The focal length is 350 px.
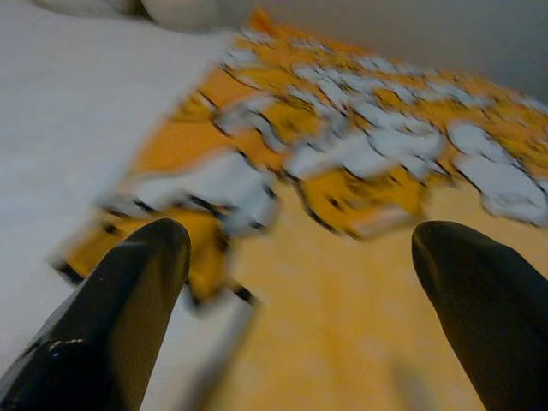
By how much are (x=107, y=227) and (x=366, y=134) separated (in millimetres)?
321

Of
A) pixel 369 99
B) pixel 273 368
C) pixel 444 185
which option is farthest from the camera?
pixel 369 99

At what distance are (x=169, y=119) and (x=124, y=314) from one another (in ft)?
1.044

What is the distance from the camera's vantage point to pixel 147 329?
2.88 inches

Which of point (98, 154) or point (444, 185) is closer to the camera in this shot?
point (98, 154)

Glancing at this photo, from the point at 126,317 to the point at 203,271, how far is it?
0.136m

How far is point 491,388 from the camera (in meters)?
0.074

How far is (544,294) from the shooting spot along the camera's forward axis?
0.064 metres

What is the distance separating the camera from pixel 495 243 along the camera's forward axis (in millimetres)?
78

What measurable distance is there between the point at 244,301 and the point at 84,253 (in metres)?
0.092

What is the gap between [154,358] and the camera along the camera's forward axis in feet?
0.261

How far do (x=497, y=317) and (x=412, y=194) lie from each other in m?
0.269

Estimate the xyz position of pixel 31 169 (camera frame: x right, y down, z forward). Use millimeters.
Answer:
(-176, -25, 252)

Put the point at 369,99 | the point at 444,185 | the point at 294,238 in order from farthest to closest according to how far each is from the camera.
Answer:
the point at 369,99 → the point at 444,185 → the point at 294,238

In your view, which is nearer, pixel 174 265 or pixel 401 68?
pixel 174 265

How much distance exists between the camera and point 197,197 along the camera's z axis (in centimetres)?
24.6

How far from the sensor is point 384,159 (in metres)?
0.376

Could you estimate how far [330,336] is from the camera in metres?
0.186

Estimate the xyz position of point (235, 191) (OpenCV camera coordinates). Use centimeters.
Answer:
(-2.8, -0.9, 26.0)

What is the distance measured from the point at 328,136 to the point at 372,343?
260mm

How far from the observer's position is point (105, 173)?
10.15 inches

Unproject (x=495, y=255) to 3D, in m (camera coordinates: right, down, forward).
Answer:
(0.047, 0.011, 0.074)

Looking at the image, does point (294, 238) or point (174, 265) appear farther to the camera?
point (294, 238)
